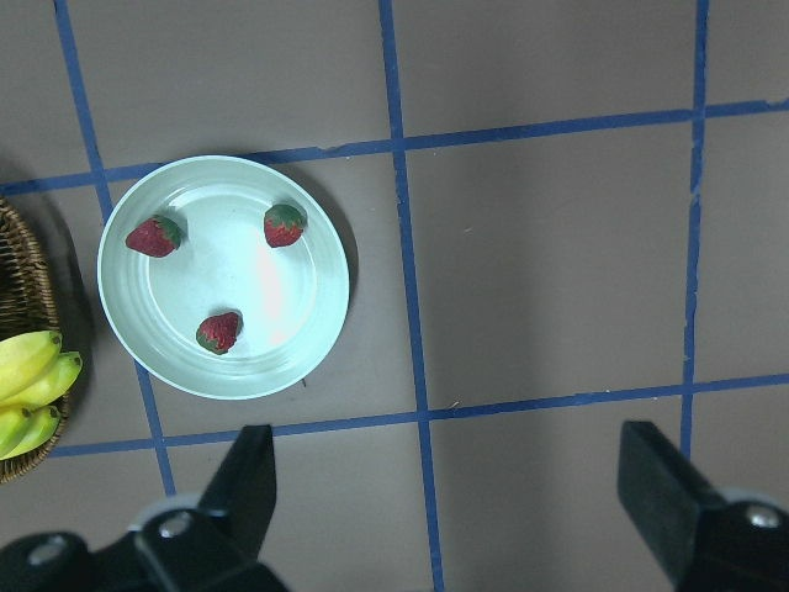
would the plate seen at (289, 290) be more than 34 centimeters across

No.

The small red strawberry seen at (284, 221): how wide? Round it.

3 centimeters.

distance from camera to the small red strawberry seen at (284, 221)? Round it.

44 centimeters.

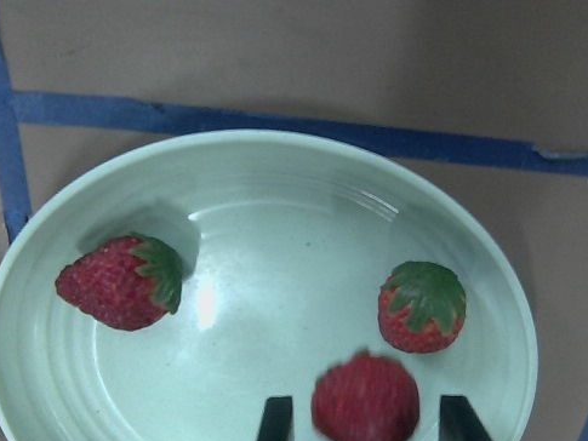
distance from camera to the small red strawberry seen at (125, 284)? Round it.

17 centimeters.

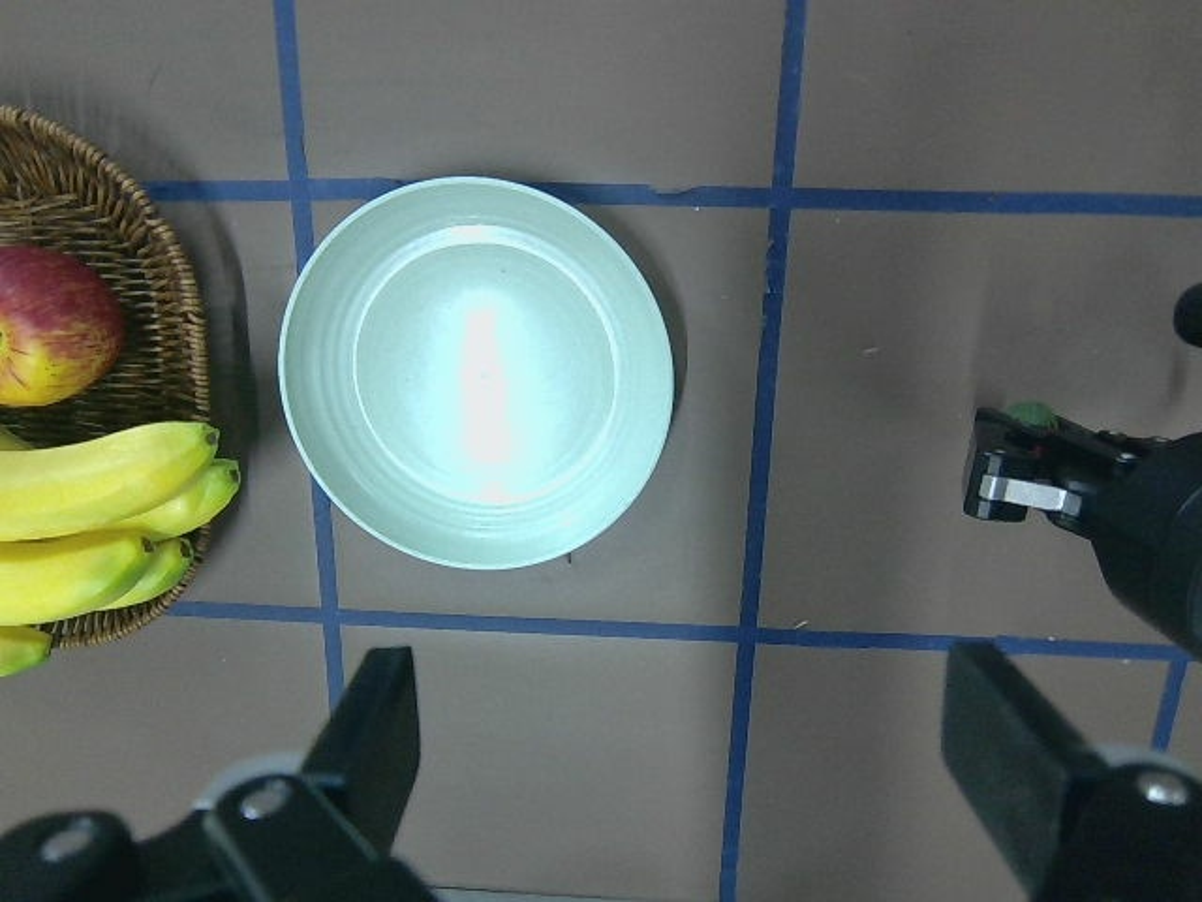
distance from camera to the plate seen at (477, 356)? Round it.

45 centimeters.

